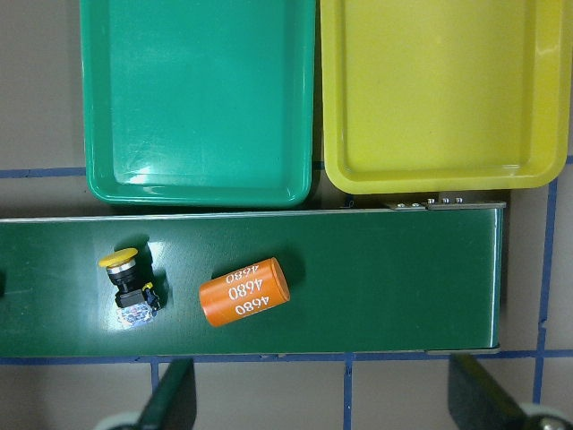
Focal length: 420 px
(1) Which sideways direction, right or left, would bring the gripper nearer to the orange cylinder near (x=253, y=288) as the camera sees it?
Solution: Left.
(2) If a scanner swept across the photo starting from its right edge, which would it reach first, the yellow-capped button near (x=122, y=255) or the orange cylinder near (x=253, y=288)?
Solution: The orange cylinder.
